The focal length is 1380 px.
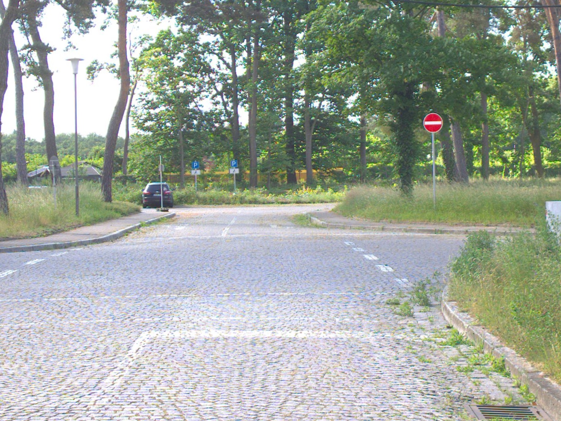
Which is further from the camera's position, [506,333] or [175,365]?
[506,333]

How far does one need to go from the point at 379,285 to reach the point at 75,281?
454 cm

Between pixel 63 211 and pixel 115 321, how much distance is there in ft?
90.4

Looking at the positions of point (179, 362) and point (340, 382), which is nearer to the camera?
point (340, 382)

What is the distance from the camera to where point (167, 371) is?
10839 mm

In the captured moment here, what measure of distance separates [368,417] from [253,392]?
1176 mm

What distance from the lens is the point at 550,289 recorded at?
12.7 m

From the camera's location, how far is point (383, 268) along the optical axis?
2258 cm

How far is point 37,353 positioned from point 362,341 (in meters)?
3.00

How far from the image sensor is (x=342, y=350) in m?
12.2

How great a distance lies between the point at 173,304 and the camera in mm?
16577

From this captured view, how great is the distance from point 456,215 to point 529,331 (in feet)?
97.4

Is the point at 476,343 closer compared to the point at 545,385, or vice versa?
the point at 545,385

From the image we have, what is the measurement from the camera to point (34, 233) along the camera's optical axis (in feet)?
119

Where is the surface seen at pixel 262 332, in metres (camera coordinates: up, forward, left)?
(-1.18, 13.45, 0.17)

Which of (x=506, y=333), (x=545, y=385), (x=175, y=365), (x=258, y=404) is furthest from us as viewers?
(x=506, y=333)

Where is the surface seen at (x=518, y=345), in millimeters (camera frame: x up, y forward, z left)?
(-1140, 11797, -2035)

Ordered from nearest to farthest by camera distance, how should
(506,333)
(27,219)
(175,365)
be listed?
(175,365) < (506,333) < (27,219)

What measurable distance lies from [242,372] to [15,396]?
1.95 m

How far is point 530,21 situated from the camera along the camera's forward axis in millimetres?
78226

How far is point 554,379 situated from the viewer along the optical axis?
1022 cm

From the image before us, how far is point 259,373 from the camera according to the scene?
10702 millimetres

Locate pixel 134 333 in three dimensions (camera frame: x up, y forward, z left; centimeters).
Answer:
(-119, 1339, 142)
